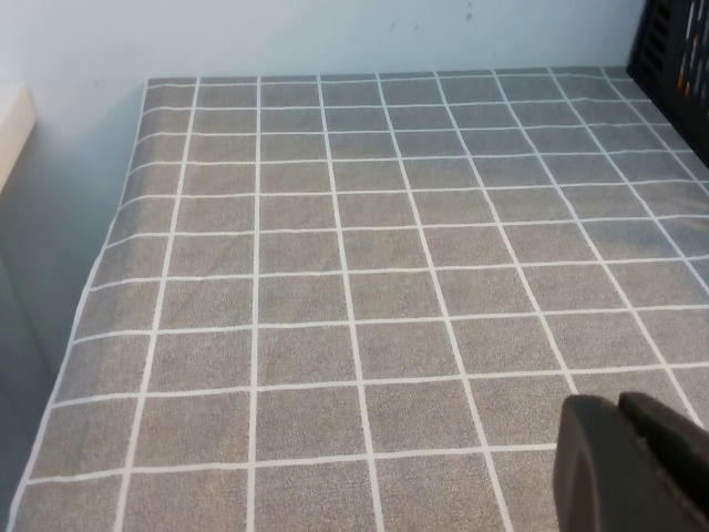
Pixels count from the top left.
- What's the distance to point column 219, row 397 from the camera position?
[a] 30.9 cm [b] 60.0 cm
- [a]
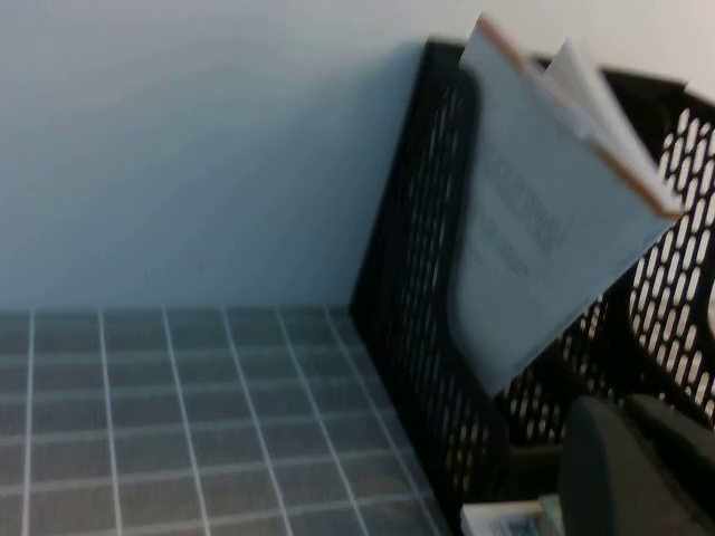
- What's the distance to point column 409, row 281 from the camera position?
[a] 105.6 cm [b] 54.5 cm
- [b]
